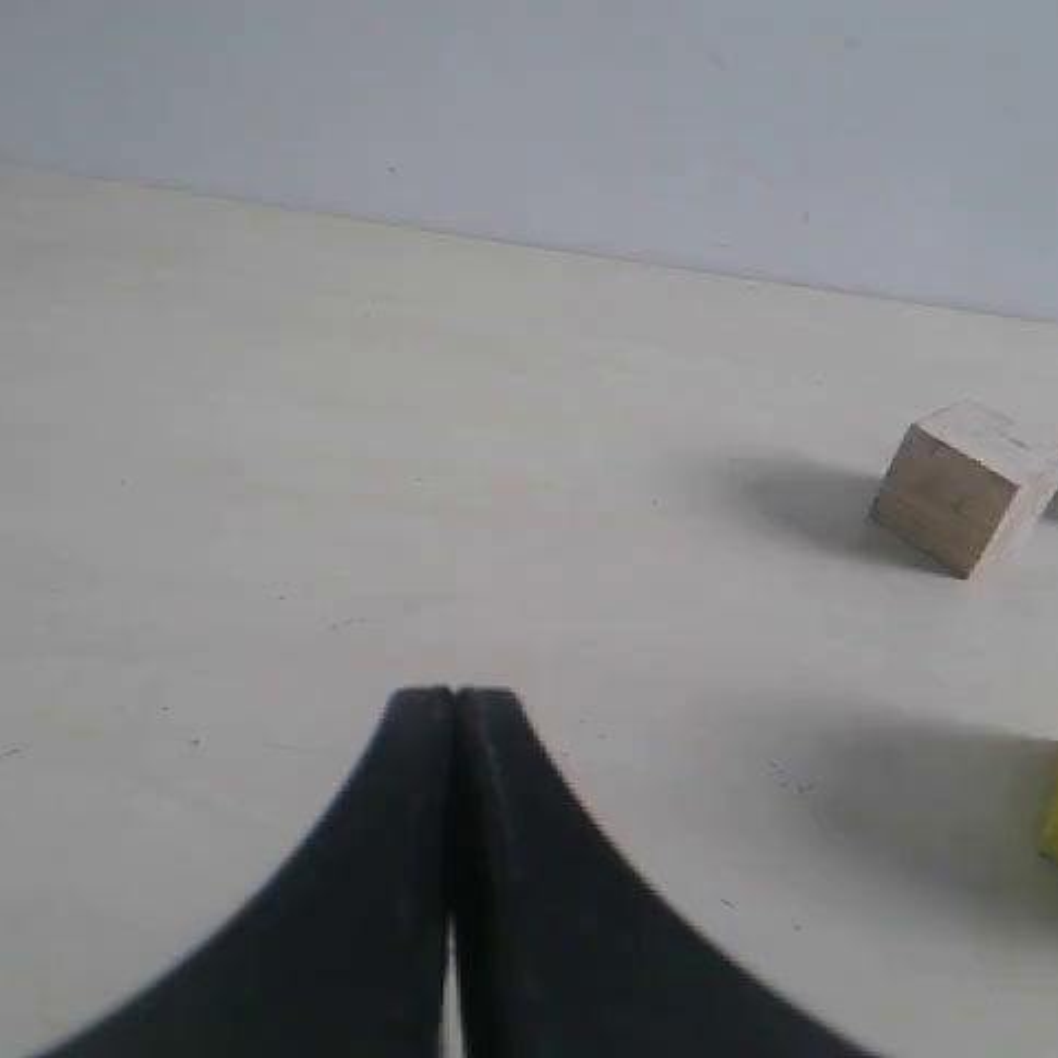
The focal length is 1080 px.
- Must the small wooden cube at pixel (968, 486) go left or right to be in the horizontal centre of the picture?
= left
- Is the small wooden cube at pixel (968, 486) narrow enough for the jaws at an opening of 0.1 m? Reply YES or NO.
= YES
